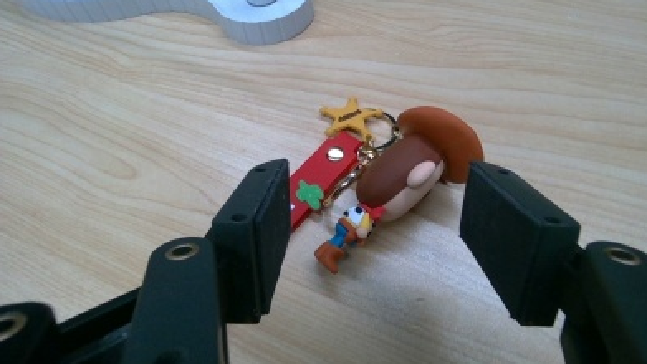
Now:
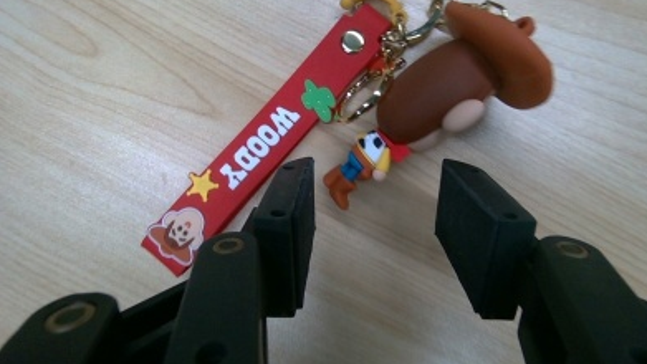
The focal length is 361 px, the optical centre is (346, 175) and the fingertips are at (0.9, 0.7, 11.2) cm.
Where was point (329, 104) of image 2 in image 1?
[319, 196]
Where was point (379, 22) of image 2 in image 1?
[354, 142]
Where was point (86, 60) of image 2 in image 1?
[125, 181]
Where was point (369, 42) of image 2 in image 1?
[348, 154]
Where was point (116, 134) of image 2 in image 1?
[132, 234]
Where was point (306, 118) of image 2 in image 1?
[300, 208]
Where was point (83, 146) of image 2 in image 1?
[99, 245]
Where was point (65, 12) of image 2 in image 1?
[119, 152]
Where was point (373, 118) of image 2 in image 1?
[353, 198]
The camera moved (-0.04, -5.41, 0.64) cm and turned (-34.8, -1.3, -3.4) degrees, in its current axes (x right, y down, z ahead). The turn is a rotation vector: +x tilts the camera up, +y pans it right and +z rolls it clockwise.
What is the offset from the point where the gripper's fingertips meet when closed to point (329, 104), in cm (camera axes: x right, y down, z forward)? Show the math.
Same point in image 1: (319, 196)
Lens distortion: small
With the camera's turn undone = (319, 196) rotated by (34.8, 1.3, 3.4) degrees = (330, -48)
Disparity in y = -48 - 104 = -152 px
Pixels from centre = -48 - 175 = -223 px
Depth = (focal length * move down - pixels from centre * move ahead) / disparity = (361 * (-5.41) - (-223) * 0.64) / (-152) = (-1953.01 - (-142.72)) / (-152) = -1810.29 / (-152) = 11.9 cm
Right of the camera = (x - centre x) * depth / focal length = (329 - 346) * 11.9 / 361 = -0.6 cm
Down from the camera = (y - centre y) * depth / focal length = (104 - 175) * 11.9 / 361 = -2.3 cm
Offset = (right, down, depth) - fingertips = (-0.6, -2.3, 11.9) - (0.9, 0.7, 11.2) = (-1.5, -3.0, 0.7) cm
Between the fingers? no
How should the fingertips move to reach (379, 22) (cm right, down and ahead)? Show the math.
Same point in image 1: (354, 142)
Lens distortion: small
With the camera's turn undone = (354, 142) rotated by (34.8, 1.3, 3.4) degrees = (377, -127)
Disparity in y = -127 - 22 = -149 px
Pixels from centre = -127 - 175 = -302 px
Depth = (focal length * move down - pixels from centre * move ahead) / disparity = (361 * (-5.41) - (-302) * 0.64) / (-149) = (-1953.01 - (-193.28)) / (-149) = -1759.73 / (-149) = 11.8 cm
Right of the camera = (x - centre x) * depth / focal length = (379 - 346) * 11.8 / 361 = 1.1 cm
Down from the camera = (y - centre y) * depth / focal length = (22 - 175) * 11.8 / 361 = -5.0 cm
Offset = (right, down, depth) - fingertips = (1.1, -5.0, 11.8) - (0.9, 0.7, 11.2) = (0.2, -5.7, 0.6) cm
Between the fingers? no
